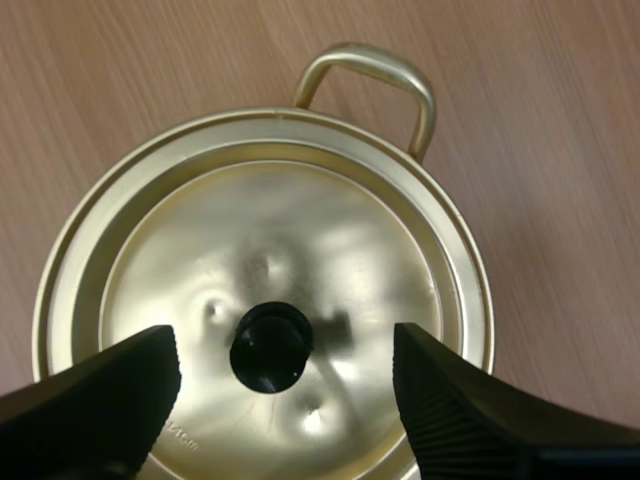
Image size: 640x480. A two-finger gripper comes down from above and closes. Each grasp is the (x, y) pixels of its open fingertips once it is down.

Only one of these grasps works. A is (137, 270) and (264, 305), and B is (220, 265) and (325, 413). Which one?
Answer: B

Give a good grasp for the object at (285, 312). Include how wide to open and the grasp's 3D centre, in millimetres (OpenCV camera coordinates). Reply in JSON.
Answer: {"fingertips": [[212, 317], [337, 351]], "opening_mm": 48, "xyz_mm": [-19, 35, 143]}

